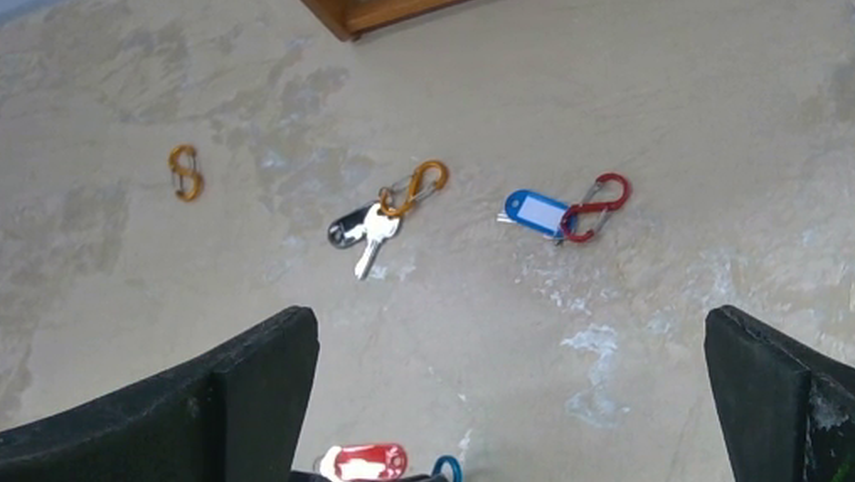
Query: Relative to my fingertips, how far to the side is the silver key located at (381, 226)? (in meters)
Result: 0.089 m left
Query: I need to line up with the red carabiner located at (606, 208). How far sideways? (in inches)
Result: 2.3 in right
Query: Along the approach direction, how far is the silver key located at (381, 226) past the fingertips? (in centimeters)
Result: approximately 21.5 cm
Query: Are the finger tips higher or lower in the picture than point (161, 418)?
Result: higher
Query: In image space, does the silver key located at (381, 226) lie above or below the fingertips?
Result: above
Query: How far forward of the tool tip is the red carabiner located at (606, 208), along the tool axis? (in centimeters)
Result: approximately 19.4 cm
